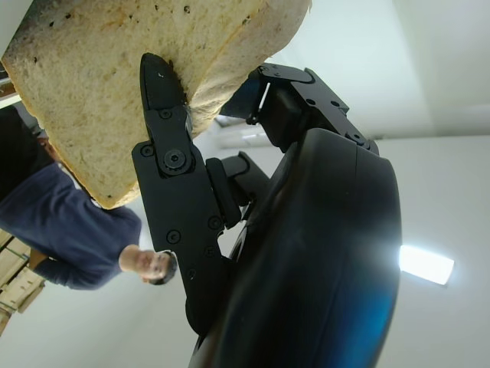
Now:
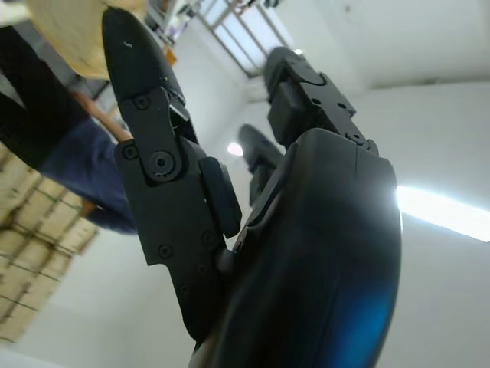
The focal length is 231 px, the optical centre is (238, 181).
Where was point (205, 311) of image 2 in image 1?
on the gripper
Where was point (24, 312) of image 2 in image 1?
out of view
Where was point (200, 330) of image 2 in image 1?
on the gripper
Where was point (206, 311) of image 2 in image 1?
on the gripper
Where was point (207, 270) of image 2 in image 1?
on the gripper
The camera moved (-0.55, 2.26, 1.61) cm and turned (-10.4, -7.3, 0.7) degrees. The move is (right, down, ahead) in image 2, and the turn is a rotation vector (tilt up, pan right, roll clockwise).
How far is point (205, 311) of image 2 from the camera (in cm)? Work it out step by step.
Same point in image 1: it moves with the camera, so can't triangulate
Depth by eye: about 7.1 cm
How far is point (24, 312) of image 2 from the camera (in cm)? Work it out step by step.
Same point in image 1: out of view, so can't triangulate
Depth by eye: about 233.2 cm
